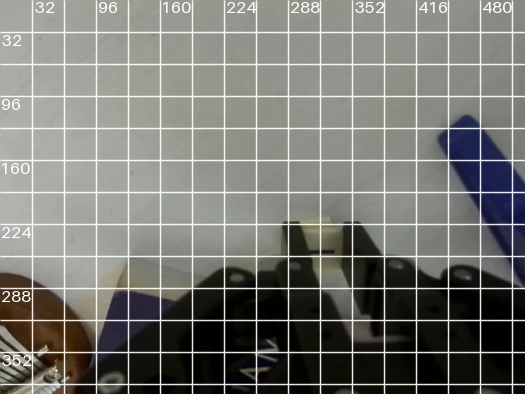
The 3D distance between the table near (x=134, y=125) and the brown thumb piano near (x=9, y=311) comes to four inches.
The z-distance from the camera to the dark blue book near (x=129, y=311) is six inches.
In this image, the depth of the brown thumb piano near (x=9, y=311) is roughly six inches.
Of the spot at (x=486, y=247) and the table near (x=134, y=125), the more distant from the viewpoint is the spot at (x=486, y=247).
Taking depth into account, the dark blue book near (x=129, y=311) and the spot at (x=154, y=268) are one inch apart.
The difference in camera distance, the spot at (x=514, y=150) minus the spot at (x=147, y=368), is four inches.
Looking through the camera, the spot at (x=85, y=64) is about six inches away.
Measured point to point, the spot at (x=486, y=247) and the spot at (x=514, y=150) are two inches apart.
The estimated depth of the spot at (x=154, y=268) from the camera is seven inches.
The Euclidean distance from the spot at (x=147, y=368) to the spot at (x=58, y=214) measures four inches.
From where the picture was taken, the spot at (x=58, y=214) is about six inches away.
